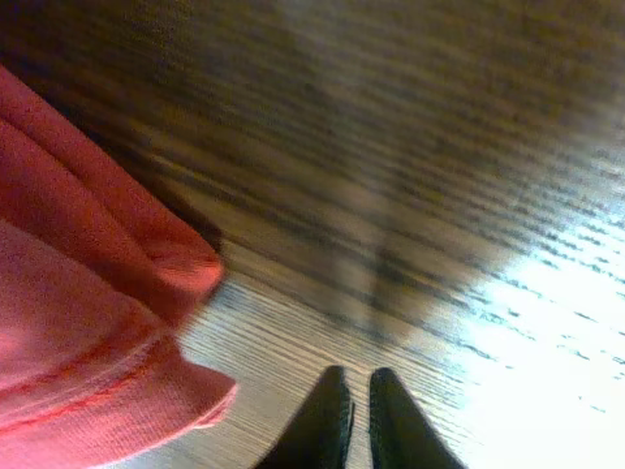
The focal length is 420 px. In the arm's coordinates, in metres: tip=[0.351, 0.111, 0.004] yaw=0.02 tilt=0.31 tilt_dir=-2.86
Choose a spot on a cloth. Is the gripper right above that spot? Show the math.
Cloth: pixel (81, 272)
Where the gripper would land: (372, 346)
Error right in the picture ≈ -0.063 m
Error up in the picture ≈ 0.022 m
Picture right, in the arm's axes = (cos(yaw), sin(yaw)) = (cos(0.02), sin(0.02)) = (1.000, 0.020)
Picture up, in the arm's axes = (-sin(yaw), cos(yaw)) = (-0.020, 1.000)
Move = error right * picture right + error up * picture up = -0.063 * (1.000, 0.020) + 0.022 * (-0.020, 1.000) = (-0.063, 0.021) m
Goal = tip + move = (0.351, 0.111) + (-0.063, 0.021) = (0.288, 0.132) m
Distance to move = sqrt((-0.063)^2 + 0.021^2) = 0.066 m
Lined up (within 0.02 m)? 0.066 >= 0.02, so no
